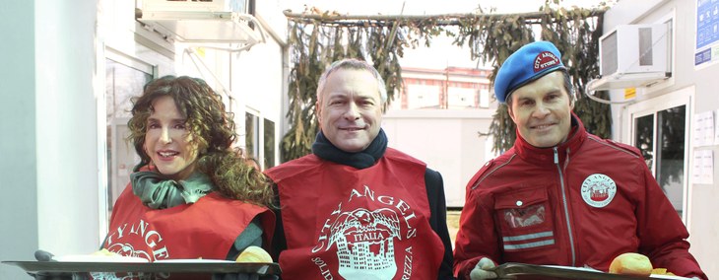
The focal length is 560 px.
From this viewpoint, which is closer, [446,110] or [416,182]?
[416,182]

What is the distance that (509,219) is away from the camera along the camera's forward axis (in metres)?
1.97

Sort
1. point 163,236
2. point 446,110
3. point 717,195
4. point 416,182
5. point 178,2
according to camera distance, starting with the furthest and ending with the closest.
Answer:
point 446,110
point 717,195
point 178,2
point 416,182
point 163,236

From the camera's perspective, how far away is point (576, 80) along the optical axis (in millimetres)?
7309

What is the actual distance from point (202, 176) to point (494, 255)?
3.50ft

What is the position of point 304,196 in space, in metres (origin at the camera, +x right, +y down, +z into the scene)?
(-0.19, 0.19, 1.91)

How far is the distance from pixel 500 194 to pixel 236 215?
3.03 feet

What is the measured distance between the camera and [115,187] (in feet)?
10.4

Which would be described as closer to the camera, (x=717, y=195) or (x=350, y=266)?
(x=350, y=266)

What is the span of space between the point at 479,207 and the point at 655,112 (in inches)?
178

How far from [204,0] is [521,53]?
6.84ft

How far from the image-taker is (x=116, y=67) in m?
3.21

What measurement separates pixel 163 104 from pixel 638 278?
55.2 inches

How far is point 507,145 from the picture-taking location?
7.28 meters

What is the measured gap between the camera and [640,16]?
5828 mm

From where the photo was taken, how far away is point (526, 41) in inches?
280

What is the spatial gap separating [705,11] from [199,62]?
3.93 meters

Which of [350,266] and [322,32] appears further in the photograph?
[322,32]

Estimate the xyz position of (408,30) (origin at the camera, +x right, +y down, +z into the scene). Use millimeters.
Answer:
(642, -1446, 7352)

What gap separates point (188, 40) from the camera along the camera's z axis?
3.84 meters

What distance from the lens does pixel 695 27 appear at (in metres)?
4.54

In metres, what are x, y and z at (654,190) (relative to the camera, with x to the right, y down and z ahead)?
(1.00, 0.17, 1.89)

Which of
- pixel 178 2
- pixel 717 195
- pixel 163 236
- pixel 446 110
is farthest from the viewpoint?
pixel 446 110
